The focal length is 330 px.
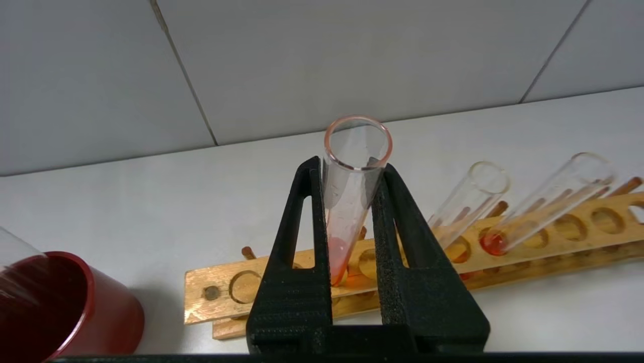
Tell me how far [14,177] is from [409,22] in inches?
18.95

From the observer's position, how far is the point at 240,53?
1.007ft

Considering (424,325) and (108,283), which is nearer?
(424,325)

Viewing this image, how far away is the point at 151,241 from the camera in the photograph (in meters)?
0.34

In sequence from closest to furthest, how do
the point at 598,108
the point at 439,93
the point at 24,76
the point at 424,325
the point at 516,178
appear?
the point at 424,325, the point at 24,76, the point at 516,178, the point at 439,93, the point at 598,108

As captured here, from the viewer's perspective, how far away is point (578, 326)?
0.28 m

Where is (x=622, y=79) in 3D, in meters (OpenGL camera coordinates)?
(0.403, 0.132, -0.428)

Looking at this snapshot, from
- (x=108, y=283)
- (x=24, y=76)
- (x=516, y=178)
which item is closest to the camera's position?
(x=108, y=283)

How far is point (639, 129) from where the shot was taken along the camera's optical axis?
1.326 feet

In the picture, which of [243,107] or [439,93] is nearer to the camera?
[243,107]

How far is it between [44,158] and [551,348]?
555mm

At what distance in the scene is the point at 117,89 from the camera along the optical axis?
1.038 ft

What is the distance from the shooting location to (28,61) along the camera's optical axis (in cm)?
28.0

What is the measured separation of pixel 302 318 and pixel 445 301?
32 mm

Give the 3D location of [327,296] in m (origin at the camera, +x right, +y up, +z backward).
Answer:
(0.002, -0.027, -0.076)

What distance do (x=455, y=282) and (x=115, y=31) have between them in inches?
12.50

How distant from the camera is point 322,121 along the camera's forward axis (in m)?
0.40

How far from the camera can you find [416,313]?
2.75 inches

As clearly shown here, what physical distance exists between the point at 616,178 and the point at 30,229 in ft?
2.14

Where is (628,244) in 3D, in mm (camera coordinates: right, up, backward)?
(297, -63, -309)

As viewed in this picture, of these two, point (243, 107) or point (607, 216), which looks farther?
point (243, 107)

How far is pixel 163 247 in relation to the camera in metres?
0.33

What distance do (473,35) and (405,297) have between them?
341 millimetres
